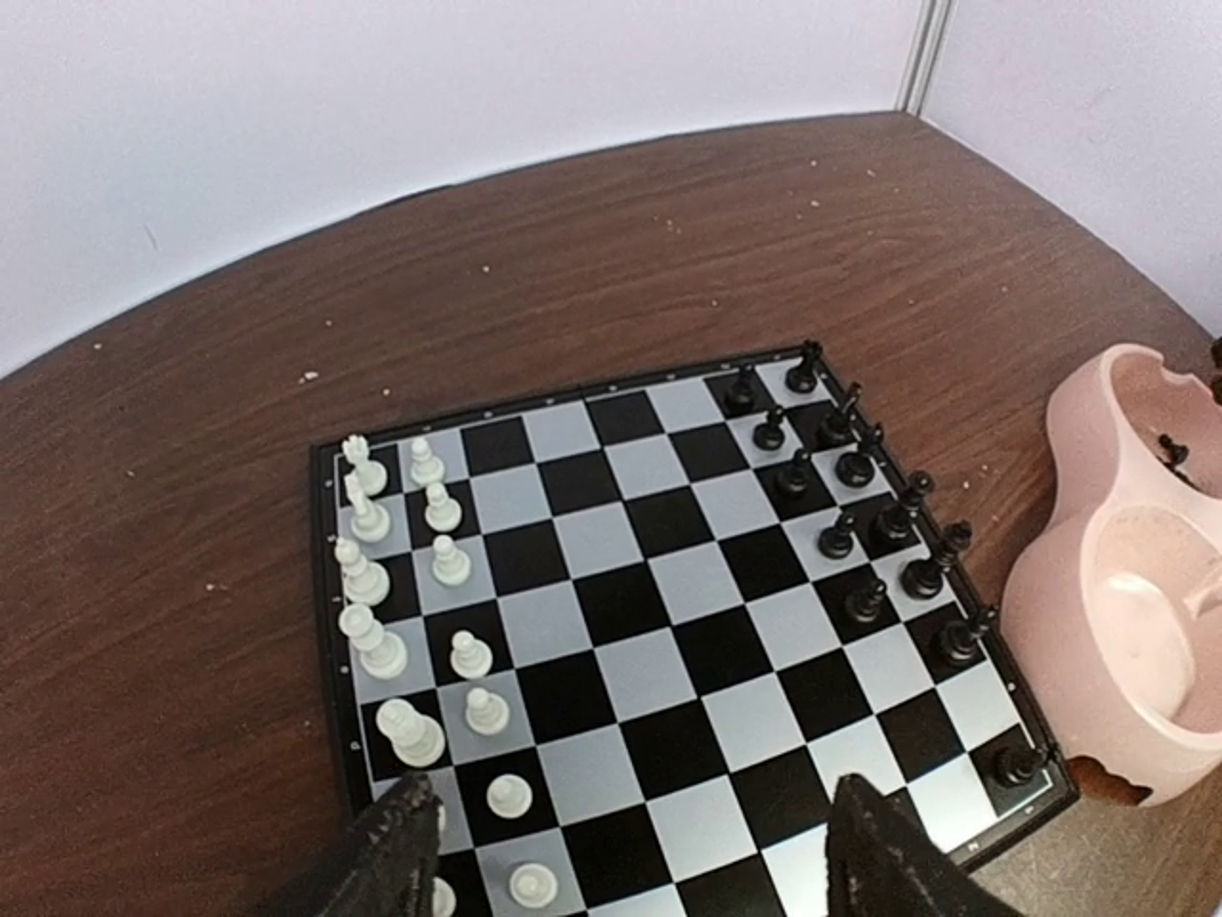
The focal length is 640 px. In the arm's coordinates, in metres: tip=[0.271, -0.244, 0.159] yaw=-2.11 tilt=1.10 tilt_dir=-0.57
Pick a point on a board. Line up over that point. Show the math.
Board: at (694, 688)
Going straight down, the gripper lands at: (615, 865)
Offset right in the picture ≈ 0.029 m
Offset up in the picture ≈ 0.067 m
Picture right, in the arm's axes = (cos(yaw), sin(yaw)) = (cos(-2.11), sin(-2.11)) = (-0.513, -0.858)
Picture up, in the arm's axes = (-sin(yaw), cos(yaw)) = (0.858, -0.513)
Move = offset right × picture right + offset up × picture up = 0.029 × (-0.513, -0.858) + 0.067 × (0.858, -0.513) = (0.043, -0.059) m
Goal = tip + move = (0.271, -0.244) + (0.043, -0.059) = (0.314, -0.303) m
Length of the move = √(0.043² + (-0.059)²) = 0.073 m
Already lined up (within 0.02 m)? 0.073 ≥ 0.02, so no
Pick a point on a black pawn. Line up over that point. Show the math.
Black pawn: at (837, 535)
Going straight down, the gripper lands at: (615, 865)
Offset right in the picture ≈ 0.094 m
Offset up in the picture ≈ 0.133 m
Picture right, in the arm's axes = (cos(yaw), sin(yaw)) = (cos(-2.11), sin(-2.11)) = (-0.513, -0.858)
Picture up, in the arm's axes = (-sin(yaw), cos(yaw)) = (0.858, -0.513)
Move = offset right × picture right + offset up × picture up = 0.094 × (-0.513, -0.858) + 0.133 × (0.858, -0.513) = (0.066, -0.149) m
Goal = tip + move = (0.271, -0.244) + (0.066, -0.149) = (0.337, -0.393) m
Length of the move = √(0.066² + (-0.149)²) = 0.163 m
Already lined up (within 0.02 m)? 0.163 ≥ 0.02, so no
